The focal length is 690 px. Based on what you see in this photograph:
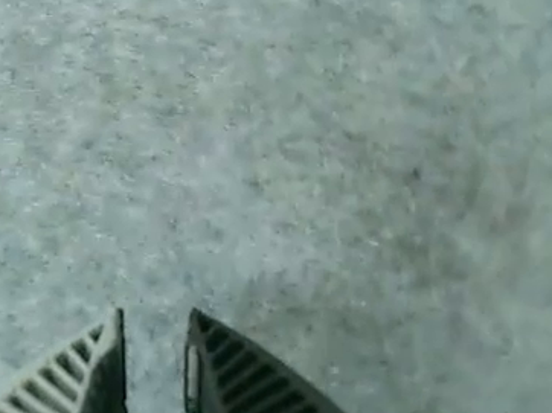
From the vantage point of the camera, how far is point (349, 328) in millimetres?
169

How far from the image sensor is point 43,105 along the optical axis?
176 millimetres

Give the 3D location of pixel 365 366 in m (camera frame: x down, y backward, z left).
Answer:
(0.038, -0.167, -0.021)

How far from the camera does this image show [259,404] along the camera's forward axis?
0.331 feet

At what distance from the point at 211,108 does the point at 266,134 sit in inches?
0.63

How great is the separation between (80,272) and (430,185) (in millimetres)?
92

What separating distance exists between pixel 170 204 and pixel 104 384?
71 millimetres

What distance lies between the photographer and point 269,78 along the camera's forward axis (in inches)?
7.34

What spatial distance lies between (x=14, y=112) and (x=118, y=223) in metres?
0.041

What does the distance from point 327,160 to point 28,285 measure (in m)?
0.082

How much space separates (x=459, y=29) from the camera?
7.79 inches

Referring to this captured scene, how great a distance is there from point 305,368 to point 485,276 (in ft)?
0.167

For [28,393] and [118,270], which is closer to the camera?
[28,393]

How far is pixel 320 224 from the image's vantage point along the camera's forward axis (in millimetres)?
176

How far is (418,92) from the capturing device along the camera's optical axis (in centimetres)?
19.0

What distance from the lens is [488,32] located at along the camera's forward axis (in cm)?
19.9

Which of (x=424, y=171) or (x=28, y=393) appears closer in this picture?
(x=28, y=393)

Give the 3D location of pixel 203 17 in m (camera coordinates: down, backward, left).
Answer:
(-0.052, -0.190, 0.020)

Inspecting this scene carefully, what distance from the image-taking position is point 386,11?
0.646ft

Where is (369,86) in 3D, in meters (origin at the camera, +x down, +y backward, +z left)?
(-0.032, -0.189, -0.025)
